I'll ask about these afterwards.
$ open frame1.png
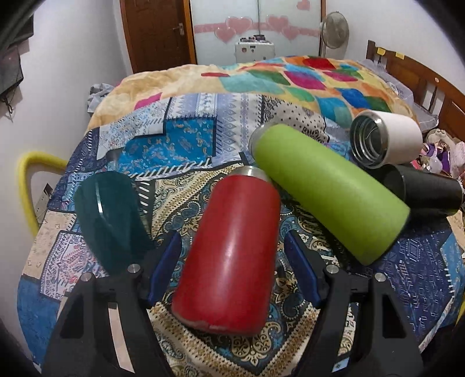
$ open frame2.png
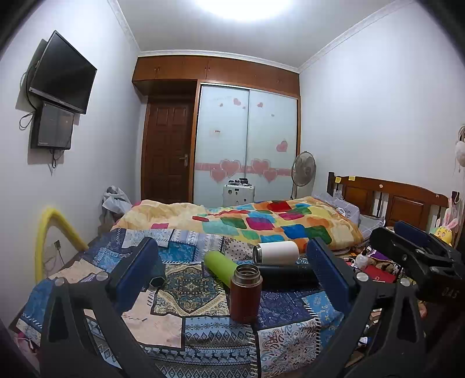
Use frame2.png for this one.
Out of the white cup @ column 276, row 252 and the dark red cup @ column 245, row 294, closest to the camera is the dark red cup.
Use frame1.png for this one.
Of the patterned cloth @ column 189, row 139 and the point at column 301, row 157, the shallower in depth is the point at column 301, row 157.
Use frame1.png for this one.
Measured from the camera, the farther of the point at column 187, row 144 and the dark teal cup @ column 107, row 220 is the point at column 187, row 144.
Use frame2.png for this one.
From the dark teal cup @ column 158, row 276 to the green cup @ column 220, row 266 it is 6.5 in.
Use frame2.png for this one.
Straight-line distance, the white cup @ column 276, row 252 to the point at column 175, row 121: 111.3 in.
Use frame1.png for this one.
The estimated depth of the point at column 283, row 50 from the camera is 59.0 in.
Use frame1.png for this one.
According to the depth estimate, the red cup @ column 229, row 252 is 3.6 in from the camera.
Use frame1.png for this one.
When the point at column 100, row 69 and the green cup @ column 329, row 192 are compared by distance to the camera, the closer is the green cup @ column 329, row 192.
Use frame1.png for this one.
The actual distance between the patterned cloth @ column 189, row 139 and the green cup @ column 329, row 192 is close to 12.4 in.
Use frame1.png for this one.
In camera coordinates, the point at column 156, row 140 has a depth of 14.7 in.
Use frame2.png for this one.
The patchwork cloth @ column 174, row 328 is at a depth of 9.7 in.
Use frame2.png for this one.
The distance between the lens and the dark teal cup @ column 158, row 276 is 14.8 in.
